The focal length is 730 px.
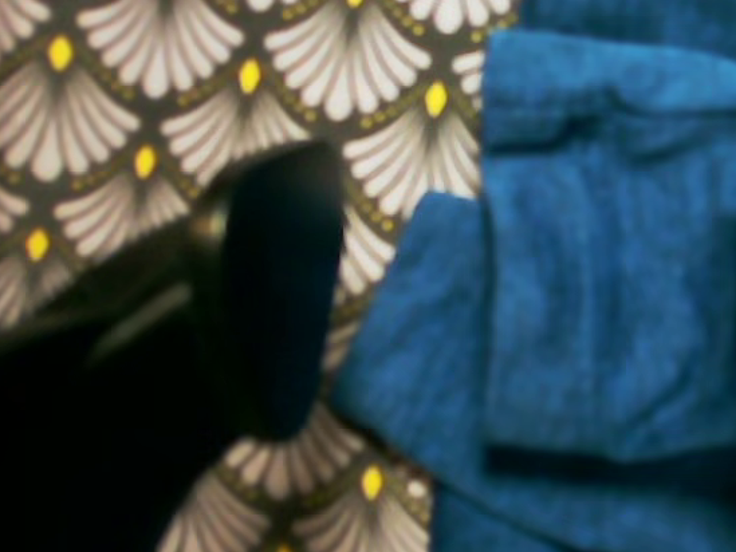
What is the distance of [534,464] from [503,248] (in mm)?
44

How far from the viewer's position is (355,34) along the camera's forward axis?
0.494 feet

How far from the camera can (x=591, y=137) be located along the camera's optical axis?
0.124 metres

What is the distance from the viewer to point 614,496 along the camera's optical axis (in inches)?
5.30

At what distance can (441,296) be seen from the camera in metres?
0.138

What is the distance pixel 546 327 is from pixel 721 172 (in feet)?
0.139

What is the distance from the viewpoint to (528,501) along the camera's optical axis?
0.455 feet

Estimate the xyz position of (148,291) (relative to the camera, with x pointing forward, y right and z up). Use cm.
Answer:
(8.4, -2.2, -0.1)

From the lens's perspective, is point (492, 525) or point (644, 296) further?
point (492, 525)

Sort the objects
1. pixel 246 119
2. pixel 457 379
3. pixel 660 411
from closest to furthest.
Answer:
pixel 660 411, pixel 457 379, pixel 246 119

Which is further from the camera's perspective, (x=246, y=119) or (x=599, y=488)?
(x=246, y=119)

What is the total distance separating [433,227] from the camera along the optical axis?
0.138m

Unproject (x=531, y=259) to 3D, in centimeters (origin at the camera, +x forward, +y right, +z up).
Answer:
(12.2, 2.8, 0.3)

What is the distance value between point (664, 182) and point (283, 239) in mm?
68

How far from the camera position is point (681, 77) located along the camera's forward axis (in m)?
0.119

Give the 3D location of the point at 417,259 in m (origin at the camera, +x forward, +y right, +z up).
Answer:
(0.139, 0.010, 0.003)

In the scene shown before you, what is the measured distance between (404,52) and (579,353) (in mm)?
71

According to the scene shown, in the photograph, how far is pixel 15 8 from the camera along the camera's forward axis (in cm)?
17.2

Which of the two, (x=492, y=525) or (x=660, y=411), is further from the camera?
(x=492, y=525)

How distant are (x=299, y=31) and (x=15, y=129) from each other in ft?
0.213

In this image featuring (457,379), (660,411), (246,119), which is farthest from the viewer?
(246,119)

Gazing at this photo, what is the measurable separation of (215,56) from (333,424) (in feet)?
0.261

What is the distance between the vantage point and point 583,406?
119 millimetres
